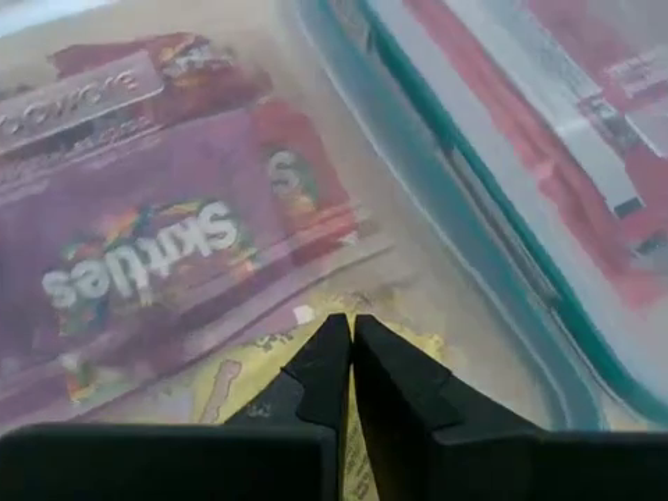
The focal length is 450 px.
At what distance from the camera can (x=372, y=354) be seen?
3.18 inches

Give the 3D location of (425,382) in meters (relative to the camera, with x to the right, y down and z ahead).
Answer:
(0.014, 0.020, 0.070)

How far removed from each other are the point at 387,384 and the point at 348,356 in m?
0.01

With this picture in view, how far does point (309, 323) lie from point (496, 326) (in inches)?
3.12

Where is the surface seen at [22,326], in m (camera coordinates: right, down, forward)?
(-0.132, 0.032, 0.178)

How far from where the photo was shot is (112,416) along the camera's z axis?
16.9 centimetres

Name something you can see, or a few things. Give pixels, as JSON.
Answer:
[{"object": "purple packet", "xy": [146, 265]}]

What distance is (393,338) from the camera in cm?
8.9

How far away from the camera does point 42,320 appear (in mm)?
180

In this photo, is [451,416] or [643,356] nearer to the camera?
[451,416]

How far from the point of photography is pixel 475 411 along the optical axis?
0.203 feet

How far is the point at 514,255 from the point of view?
0.21m

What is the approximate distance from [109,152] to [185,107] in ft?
0.14

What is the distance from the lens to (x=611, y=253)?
0.21 m

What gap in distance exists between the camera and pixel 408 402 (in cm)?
6.4

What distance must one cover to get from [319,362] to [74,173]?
0.19 m

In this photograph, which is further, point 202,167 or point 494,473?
point 202,167

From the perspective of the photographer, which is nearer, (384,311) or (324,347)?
(324,347)
